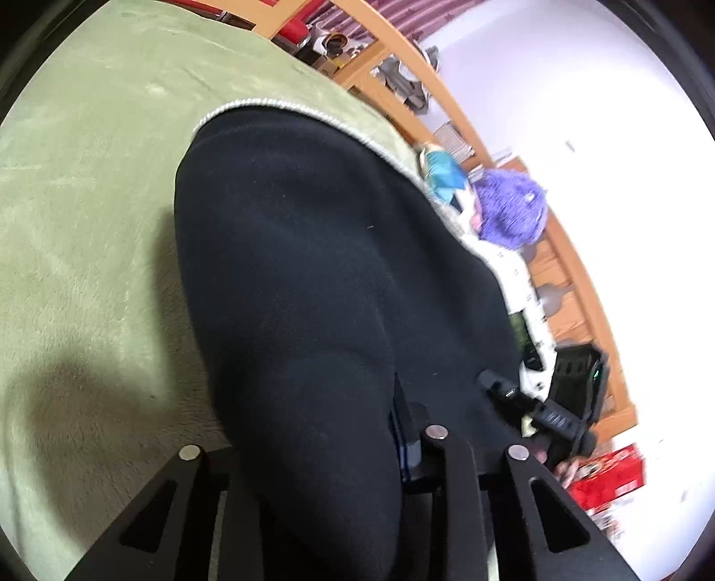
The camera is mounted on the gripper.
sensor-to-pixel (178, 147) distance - 15.7 centimetres.
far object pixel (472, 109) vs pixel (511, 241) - Pixel (472, 109).
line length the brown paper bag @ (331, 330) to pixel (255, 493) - Not in the image.
